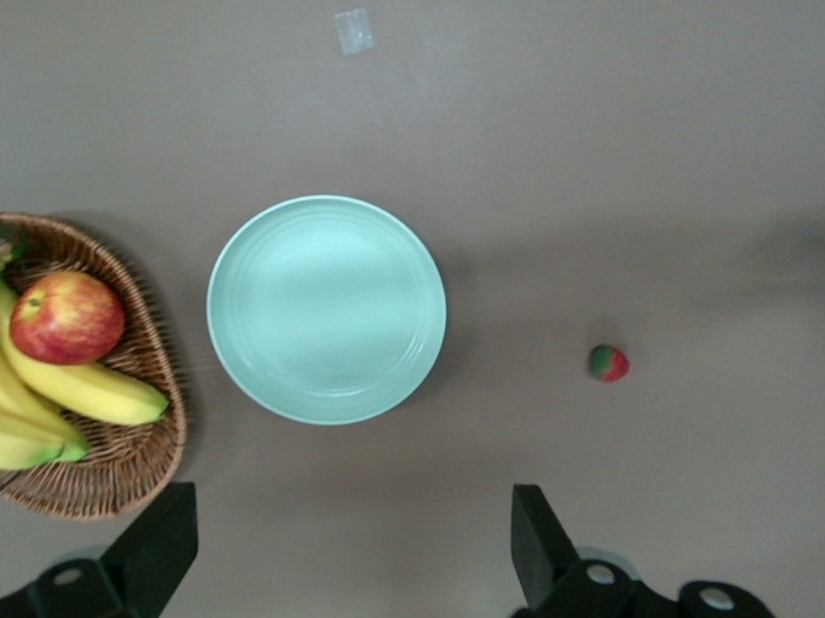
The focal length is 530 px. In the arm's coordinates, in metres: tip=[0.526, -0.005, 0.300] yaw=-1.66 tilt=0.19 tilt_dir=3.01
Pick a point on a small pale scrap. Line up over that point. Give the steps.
Small pale scrap: at (352, 24)
Going straight down, the gripper lands at: (379, 271)
Offset right in the picture: about -0.015 m
Offset up in the picture: about 0.195 m
Picture right, in the arm's axes = (cos(yaw), sin(yaw)) = (cos(-1.66), sin(-1.66)) = (-0.089, -0.996)
Picture up, in the arm's axes = (-sin(yaw), cos(yaw)) = (0.996, -0.089)
Move = offset right * picture right + offset up * picture up = -0.015 * (-0.089, -0.996) + 0.195 * (0.996, -0.089) = (0.196, -0.002) m
New position = tip + move = (0.526, -0.005) + (0.196, -0.002) = (0.722, -0.007) m
Length of the move = sqrt(0.196^2 + (-0.002)^2) = 0.196 m
Lined up to begin with (within 0.02 m)? 0.196 >= 0.02, so no
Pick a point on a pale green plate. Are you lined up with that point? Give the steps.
Pale green plate: at (327, 298)
Going straight down, the gripper lands at: (379, 271)
Offset right in the picture: about -0.045 m
Offset up in the picture: about -0.024 m
Picture right, in the arm's axes = (cos(yaw), sin(yaw)) = (cos(-1.66), sin(-1.66)) = (-0.089, -0.996)
Picture up, in the arm's axes = (-sin(yaw), cos(yaw)) = (0.996, -0.089)
Move = offset right * picture right + offset up * picture up = -0.045 * (-0.089, -0.996) + (-0.024) * (0.996, -0.089) = (-0.020, 0.047) m
New position = tip + move = (0.526, -0.005) + (-0.020, 0.047) = (0.506, 0.042) m
Length of the move = sqrt((-0.020)^2 + 0.047^2) = 0.051 m
Lined up (within 0.02 m)? 0.051 >= 0.02, so no
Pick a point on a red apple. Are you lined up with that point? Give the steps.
Red apple: at (69, 319)
Going straight down, the gripper lands at: (379, 271)
Offset right in the picture: about -0.227 m
Offset up in the picture: about -0.014 m
Picture right, in the arm's axes = (cos(yaw), sin(yaw)) = (cos(-1.66), sin(-1.66)) = (-0.089, -0.996)
Picture up, in the arm's axes = (-sin(yaw), cos(yaw)) = (0.996, -0.089)
Move = offset right * picture right + offset up * picture up = -0.227 * (-0.089, -0.996) + (-0.014) * (0.996, -0.089) = (0.006, 0.227) m
New position = tip + move = (0.526, -0.005) + (0.006, 0.227) = (0.532, 0.222) m
Length of the move = sqrt(0.006^2 + 0.227^2) = 0.227 m
Lined up (within 0.02 m)? 0.227 >= 0.02, so no
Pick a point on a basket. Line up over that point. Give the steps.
Basket: at (132, 460)
Going straight down, the gripper lands at: (379, 271)
Offset right in the picture: about -0.232 m
Offset up in the picture: about -0.173 m
Picture right, in the arm's axes = (cos(yaw), sin(yaw)) = (cos(-1.66), sin(-1.66)) = (-0.089, -0.996)
Picture up, in the arm's axes = (-sin(yaw), cos(yaw)) = (0.996, -0.089)
Move = offset right * picture right + offset up * picture up = -0.232 * (-0.089, -0.996) + (-0.173) * (0.996, -0.089) = (-0.152, 0.246) m
New position = tip + move = (0.526, -0.005) + (-0.152, 0.246) = (0.374, 0.241) m
Length of the move = sqrt((-0.152)^2 + 0.246^2) = 0.289 m
Lined up to begin with (within 0.02 m)? 0.289 >= 0.02, so no
